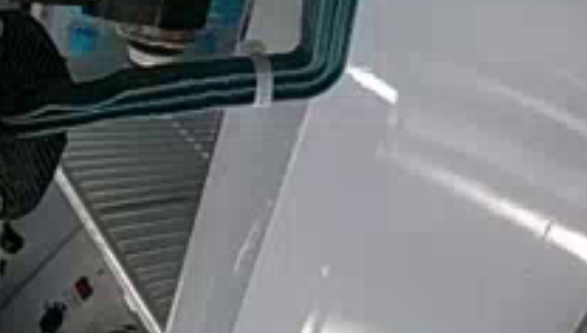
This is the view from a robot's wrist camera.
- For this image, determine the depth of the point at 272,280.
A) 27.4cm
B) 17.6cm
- A
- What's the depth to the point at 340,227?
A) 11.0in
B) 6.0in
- A
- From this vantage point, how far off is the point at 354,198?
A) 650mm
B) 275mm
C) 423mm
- B
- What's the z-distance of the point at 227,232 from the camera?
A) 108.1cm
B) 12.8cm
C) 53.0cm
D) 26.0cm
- D
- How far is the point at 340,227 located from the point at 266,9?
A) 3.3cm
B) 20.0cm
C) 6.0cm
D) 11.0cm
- D
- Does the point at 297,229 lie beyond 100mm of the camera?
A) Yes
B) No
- A
